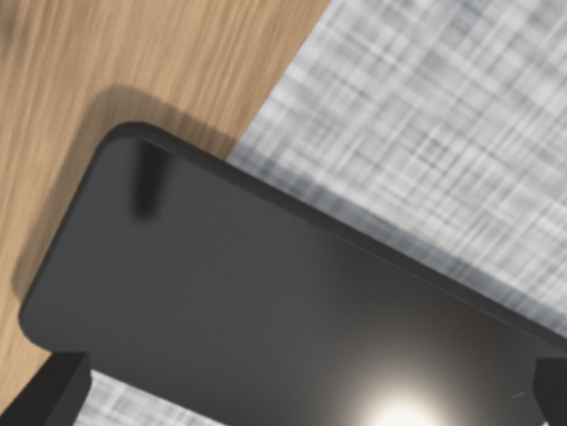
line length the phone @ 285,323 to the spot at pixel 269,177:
41 millimeters.
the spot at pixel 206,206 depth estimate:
171 millimeters.
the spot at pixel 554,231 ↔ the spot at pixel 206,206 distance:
93 millimeters.
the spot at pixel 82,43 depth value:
162 millimeters.
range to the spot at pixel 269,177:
177 millimeters.
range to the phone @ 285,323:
186 millimeters.
